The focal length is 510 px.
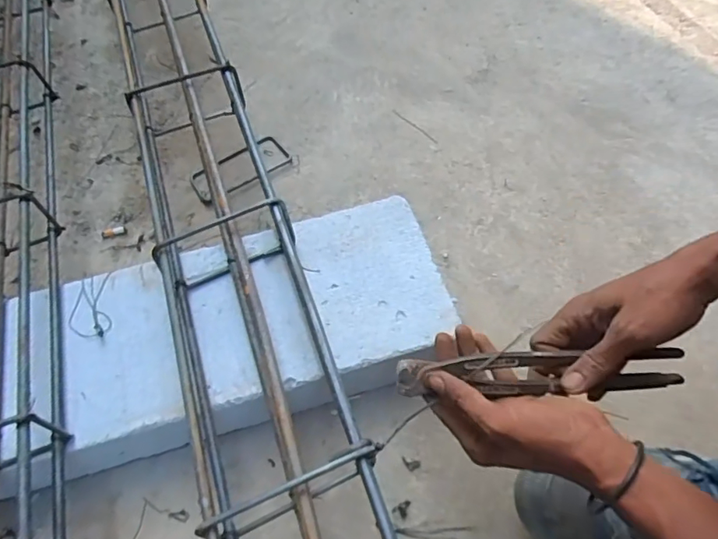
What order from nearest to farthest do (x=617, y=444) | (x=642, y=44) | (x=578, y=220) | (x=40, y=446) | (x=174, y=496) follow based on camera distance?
(x=617, y=444), (x=40, y=446), (x=174, y=496), (x=578, y=220), (x=642, y=44)

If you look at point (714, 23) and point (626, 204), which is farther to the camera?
point (714, 23)

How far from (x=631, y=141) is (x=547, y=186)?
14.9 centimetres

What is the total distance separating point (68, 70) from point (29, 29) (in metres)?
0.078

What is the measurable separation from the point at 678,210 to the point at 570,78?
0.284 metres

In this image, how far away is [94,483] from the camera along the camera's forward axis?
20.48 inches

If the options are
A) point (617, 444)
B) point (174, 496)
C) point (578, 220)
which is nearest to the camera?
point (617, 444)

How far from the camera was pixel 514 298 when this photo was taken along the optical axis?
0.607 m

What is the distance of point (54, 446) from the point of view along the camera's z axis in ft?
1.515

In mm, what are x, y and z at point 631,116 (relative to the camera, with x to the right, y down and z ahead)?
(401, -225, 753)

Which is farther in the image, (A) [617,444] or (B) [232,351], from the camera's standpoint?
(B) [232,351]

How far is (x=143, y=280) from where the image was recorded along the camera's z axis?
0.567 m

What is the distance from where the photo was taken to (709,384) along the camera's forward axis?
54.0 cm

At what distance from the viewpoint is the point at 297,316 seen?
532 mm

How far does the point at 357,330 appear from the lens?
1.708 ft

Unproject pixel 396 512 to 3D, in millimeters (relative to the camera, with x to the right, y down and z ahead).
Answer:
(36, 234, 494)

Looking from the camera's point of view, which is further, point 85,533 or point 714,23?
point 714,23

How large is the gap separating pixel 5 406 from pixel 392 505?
38.1 centimetres

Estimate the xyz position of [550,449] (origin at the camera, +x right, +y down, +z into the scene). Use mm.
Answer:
(127, 118, 337)

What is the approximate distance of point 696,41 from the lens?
82.7 centimetres

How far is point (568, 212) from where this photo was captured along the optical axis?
67.2cm

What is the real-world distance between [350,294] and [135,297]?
0.234 m

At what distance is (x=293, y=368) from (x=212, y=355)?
8.4 centimetres
